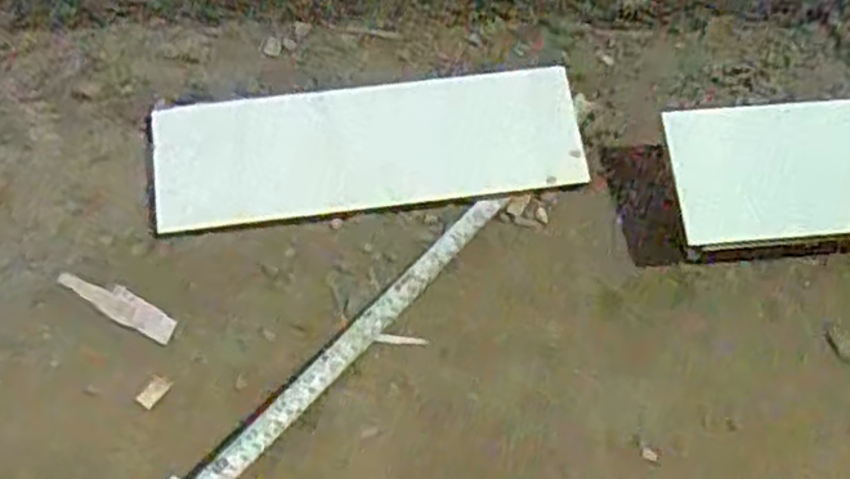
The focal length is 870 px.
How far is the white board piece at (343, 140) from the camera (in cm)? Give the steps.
Opposite edges: (152, 172), (577, 121)
True span ≈ 31.1 cm
Apparent span = √((577 − 152)² + (172 − 121)²) = 428 px
Distance = focal length × true span ÷ apparent span = 870 × 31.1 ÷ 428 = 63.2 cm
